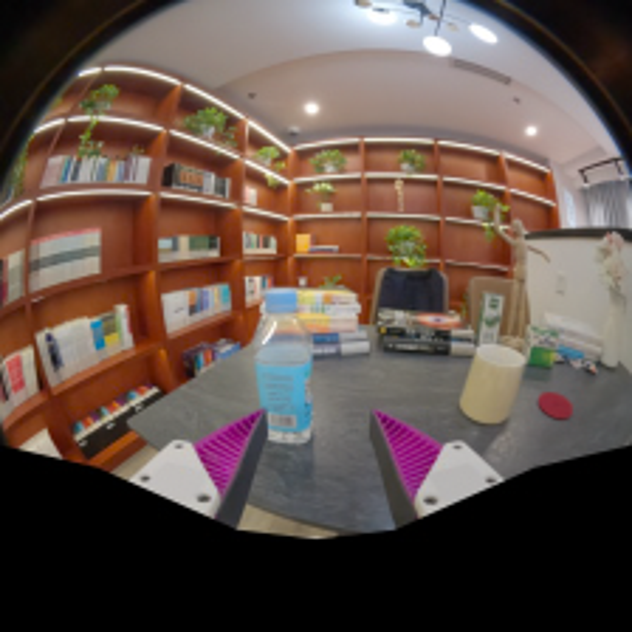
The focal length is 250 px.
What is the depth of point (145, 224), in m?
1.10
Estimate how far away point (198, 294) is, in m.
1.61
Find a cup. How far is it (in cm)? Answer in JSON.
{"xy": [492, 385], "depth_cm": 23.0}
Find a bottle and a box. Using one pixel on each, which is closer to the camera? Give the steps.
Bottle: pixel (283, 354), depth ≈ 22.7 cm
Box: pixel (489, 320), depth ≈ 46.7 cm
Depths: 22.7 < 46.7
Answer: bottle
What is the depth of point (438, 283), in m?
1.01
